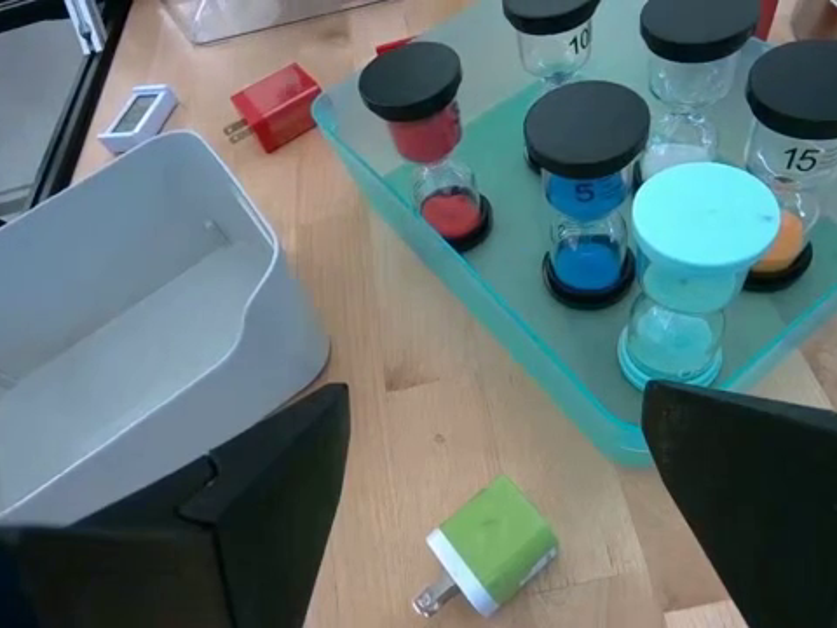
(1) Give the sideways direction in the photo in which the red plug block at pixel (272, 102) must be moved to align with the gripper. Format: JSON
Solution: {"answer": "right"}
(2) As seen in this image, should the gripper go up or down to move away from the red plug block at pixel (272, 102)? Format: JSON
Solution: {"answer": "down"}
